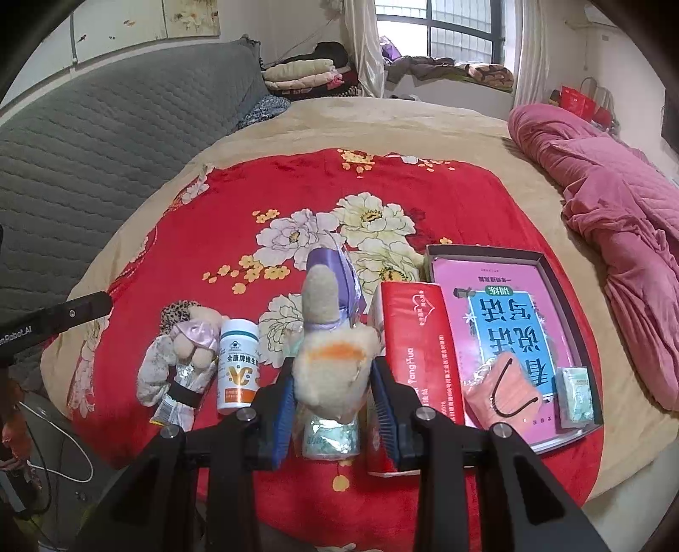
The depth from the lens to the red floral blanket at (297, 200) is 52 centimeters.
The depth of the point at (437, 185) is 52 centimeters.
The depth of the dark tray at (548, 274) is 33 centimeters.
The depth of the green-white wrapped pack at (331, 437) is 22 centimeters.
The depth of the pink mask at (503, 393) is 23 centimeters.
